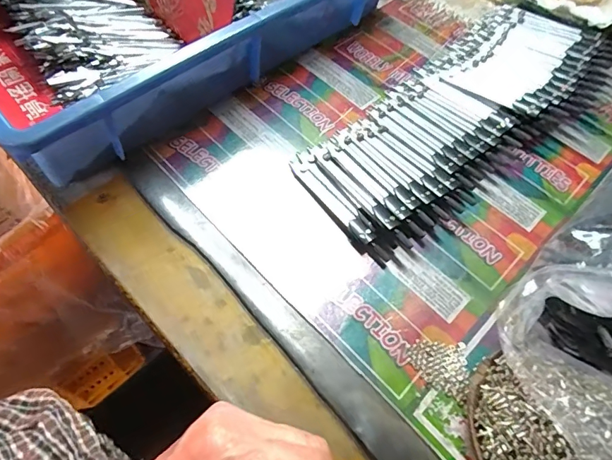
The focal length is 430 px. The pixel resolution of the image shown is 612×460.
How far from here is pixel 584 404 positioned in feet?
0.895

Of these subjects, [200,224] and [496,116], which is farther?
[496,116]

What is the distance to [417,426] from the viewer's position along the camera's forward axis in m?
0.282

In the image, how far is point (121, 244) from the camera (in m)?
0.313

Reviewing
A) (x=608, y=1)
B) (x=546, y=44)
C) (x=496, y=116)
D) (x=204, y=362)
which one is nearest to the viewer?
(x=204, y=362)

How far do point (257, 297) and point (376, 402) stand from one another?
0.331ft

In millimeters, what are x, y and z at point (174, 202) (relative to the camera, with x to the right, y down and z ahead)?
(-106, -22, 334)

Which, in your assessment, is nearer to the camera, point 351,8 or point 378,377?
point 378,377

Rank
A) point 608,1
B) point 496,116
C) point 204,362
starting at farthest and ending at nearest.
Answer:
1. point 608,1
2. point 496,116
3. point 204,362

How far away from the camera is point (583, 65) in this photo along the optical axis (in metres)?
0.436

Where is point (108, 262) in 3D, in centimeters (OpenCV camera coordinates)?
(-14.7, 2.4, 30.5)

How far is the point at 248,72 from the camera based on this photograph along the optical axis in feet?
1.283

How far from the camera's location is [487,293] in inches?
13.29

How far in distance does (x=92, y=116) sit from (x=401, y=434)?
0.937ft

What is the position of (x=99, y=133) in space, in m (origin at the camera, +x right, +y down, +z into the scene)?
(-0.152, -0.070, 0.297)

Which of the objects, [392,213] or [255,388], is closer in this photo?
[255,388]

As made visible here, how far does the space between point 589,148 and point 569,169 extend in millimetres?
39

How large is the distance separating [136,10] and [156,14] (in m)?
0.021

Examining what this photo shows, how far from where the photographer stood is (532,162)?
410mm

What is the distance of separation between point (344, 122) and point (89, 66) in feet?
0.776

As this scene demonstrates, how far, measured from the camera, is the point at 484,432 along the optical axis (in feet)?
0.893

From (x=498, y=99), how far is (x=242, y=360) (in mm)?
327

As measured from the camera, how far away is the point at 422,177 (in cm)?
36.2
